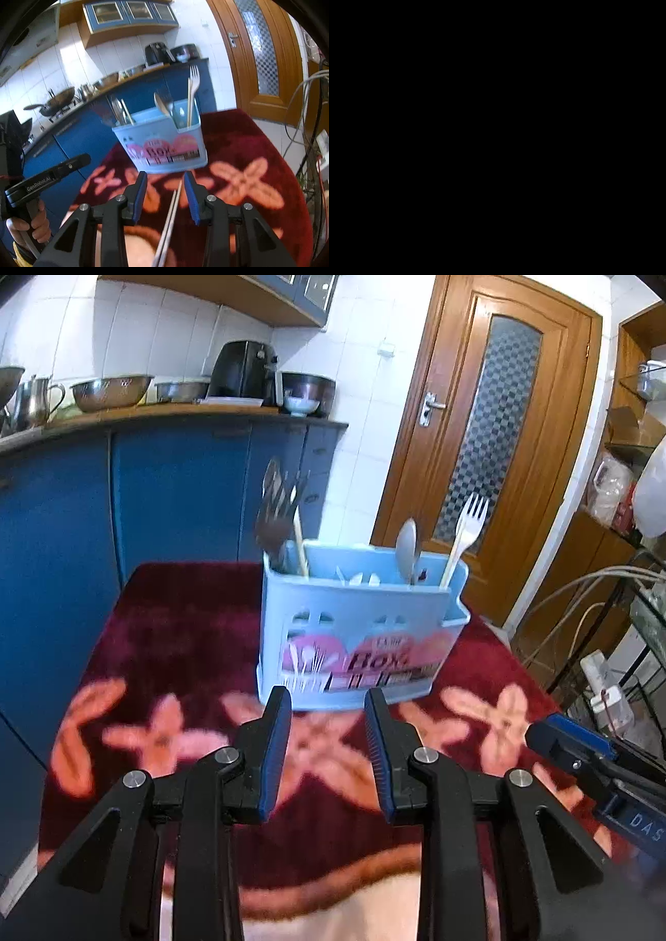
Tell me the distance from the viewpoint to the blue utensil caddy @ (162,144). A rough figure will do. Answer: 26 centimeters from the camera.
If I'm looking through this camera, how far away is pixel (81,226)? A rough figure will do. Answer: 5 centimeters from the camera.
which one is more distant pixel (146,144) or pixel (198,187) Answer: Pixel (146,144), by depth.
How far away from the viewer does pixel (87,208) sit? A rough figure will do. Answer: Pixel (87,208) sits about 6 centimeters away.
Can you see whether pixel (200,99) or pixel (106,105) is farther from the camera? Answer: Pixel (200,99).
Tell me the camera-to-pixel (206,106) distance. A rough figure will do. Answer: About 138 centimeters from the camera.
